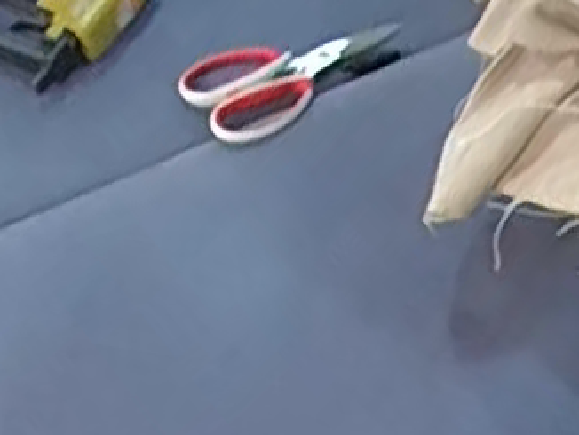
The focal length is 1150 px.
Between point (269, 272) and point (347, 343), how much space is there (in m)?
0.078

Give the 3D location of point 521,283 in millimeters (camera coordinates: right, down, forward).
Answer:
(161, 46, 791)

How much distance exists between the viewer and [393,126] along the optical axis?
2.848 ft

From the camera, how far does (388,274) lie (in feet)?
2.623

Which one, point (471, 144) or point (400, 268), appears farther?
point (400, 268)

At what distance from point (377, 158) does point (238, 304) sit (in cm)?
15.5

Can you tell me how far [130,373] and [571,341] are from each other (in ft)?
0.980

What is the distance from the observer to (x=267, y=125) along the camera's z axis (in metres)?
0.888

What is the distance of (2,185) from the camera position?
88.4cm

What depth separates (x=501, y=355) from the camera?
0.768 meters

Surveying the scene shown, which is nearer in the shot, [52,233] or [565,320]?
[565,320]

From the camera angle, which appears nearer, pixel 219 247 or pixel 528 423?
pixel 528 423

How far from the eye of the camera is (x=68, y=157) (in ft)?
2.909

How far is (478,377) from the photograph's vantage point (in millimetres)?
759

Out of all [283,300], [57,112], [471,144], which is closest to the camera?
[471,144]

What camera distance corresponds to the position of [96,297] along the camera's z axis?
32.08 inches

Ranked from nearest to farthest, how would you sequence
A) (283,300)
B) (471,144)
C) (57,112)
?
(471,144) → (283,300) → (57,112)

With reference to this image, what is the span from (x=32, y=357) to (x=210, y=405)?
0.431 ft

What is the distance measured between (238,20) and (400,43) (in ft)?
0.437

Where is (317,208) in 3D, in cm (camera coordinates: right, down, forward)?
(2.0, -0.6, 83.2)

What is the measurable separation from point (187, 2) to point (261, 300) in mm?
288

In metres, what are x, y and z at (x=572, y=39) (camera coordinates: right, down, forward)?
(0.177, -0.111, 0.712)

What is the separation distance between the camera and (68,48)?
0.921 m
